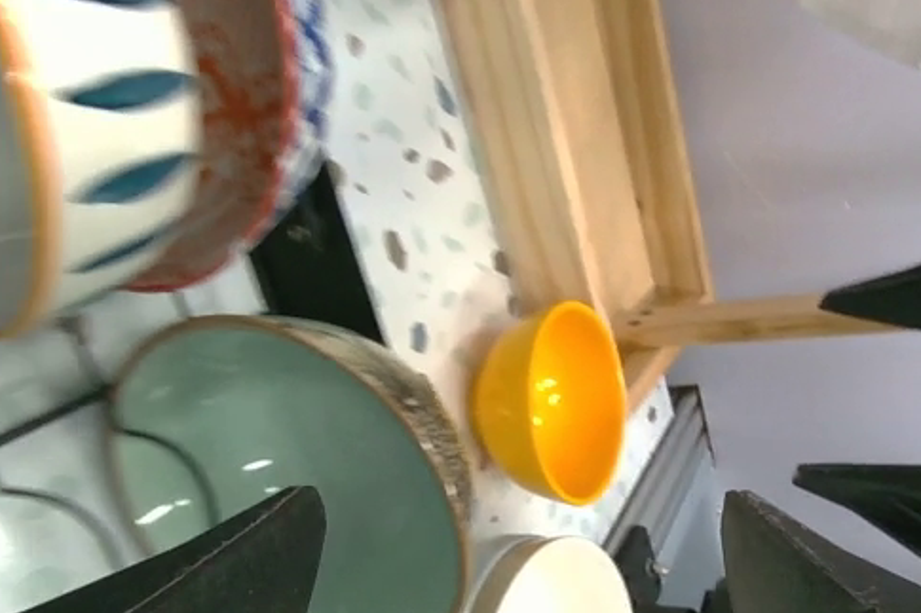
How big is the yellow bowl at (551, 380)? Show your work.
Real size ≈ 9.5 cm
Opposite edges: (548, 310), (548, 496)
Apparent size = 496 - 310 = 186 px
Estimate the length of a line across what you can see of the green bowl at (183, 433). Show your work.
Real size ≈ 11.3 cm
Opposite edges: (143, 345), (460, 605)
Apparent size = √((460 - 143)² + (605 - 345)²) = 410 px
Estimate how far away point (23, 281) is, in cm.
13.6
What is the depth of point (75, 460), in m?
0.228
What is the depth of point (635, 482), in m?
0.617
